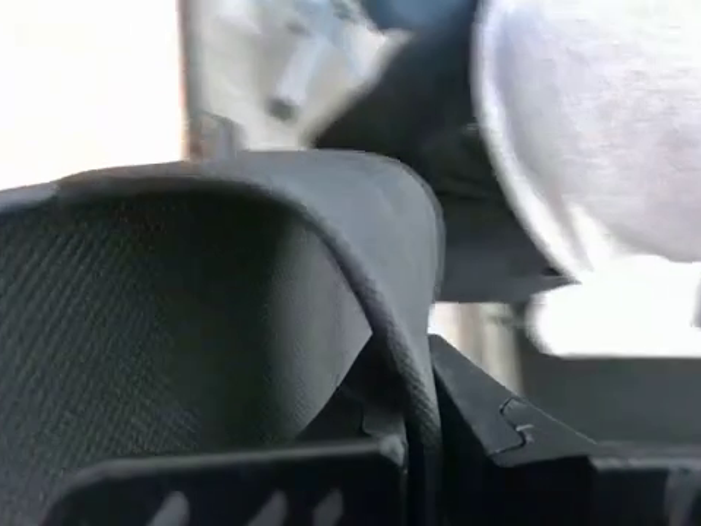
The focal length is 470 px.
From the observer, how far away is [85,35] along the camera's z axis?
1.105 feet

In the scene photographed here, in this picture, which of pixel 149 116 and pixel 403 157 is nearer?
pixel 149 116

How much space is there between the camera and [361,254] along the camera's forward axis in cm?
7.4

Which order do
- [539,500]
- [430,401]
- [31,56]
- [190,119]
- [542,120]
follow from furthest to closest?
[542,120] → [190,119] → [31,56] → [430,401] → [539,500]

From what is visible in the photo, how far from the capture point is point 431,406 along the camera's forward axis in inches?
2.81

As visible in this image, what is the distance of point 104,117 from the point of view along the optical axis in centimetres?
33.4

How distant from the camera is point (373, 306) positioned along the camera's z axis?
2.87 inches

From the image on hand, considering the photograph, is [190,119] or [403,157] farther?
[403,157]

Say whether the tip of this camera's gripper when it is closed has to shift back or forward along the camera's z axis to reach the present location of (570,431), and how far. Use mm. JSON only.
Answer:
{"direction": "back", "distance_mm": 46}

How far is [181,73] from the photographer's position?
39.0 centimetres

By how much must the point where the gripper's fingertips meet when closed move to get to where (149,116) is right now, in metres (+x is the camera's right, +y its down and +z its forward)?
(-0.164, -0.129, 0.248)

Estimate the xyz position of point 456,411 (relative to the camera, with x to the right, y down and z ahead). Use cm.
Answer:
(1.6, 2.2, 7.1)

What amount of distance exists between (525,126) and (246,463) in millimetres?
556

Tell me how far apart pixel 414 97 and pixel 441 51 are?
64 mm

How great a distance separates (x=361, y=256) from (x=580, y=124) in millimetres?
506

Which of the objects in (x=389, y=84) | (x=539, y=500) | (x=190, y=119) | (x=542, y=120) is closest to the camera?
(x=539, y=500)

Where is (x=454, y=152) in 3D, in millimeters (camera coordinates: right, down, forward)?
(133, -141, 600)

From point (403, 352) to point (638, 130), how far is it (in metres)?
0.511

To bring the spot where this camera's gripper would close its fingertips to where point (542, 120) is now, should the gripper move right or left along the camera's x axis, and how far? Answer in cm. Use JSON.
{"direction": "right", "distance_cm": 19.6}

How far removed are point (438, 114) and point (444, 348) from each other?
545 millimetres

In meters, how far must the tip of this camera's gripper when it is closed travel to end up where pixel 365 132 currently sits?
0.603

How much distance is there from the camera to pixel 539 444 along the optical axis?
0.058 meters

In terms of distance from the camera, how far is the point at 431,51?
58.3 centimetres

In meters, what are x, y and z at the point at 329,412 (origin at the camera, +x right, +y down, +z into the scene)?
(-0.003, 0.022, 0.068)

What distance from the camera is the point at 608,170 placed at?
506 millimetres

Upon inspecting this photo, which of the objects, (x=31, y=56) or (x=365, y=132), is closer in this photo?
(x=31, y=56)

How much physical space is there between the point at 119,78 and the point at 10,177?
0.108 metres
